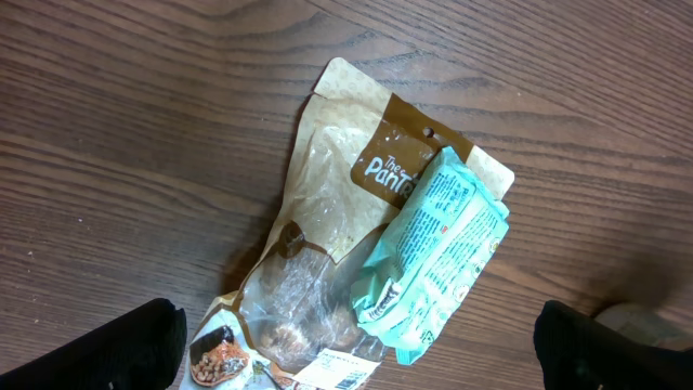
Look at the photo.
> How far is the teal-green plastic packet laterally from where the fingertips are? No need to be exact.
5 centimeters right, roughly.
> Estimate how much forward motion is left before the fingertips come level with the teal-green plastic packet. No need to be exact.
Approx. 10 centimeters.
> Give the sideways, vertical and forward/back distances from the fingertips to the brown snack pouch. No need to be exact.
It needs 1 centimeter right, 1 centimeter up and 14 centimeters forward.
